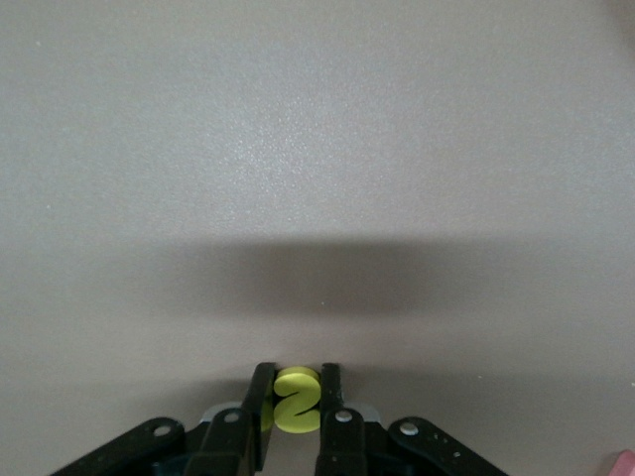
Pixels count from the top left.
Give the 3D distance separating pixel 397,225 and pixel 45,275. Straight line: 14.1 centimetres.
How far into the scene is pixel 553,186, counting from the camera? 15.2 centimetres or so.
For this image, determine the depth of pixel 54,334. I'd say 15.3 centimetres.
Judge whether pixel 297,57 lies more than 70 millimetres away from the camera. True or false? True
